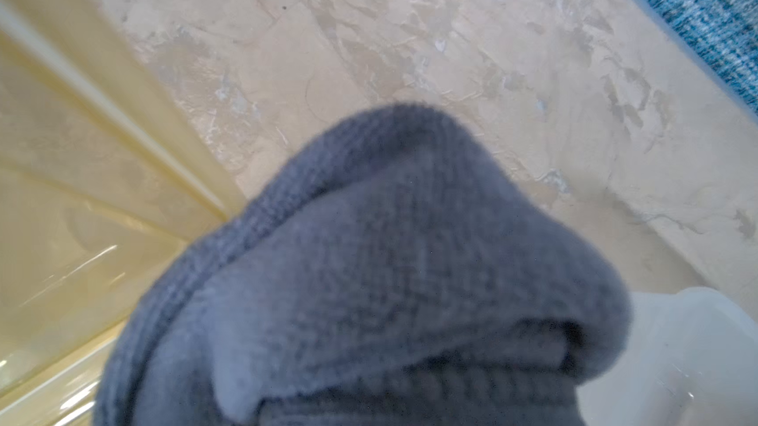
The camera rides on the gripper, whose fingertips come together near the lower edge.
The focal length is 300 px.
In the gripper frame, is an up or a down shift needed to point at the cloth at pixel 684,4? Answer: up
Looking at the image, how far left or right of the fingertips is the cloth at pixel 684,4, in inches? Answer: right 10.3 in
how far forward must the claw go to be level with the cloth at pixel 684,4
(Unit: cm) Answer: approximately 22.0 cm
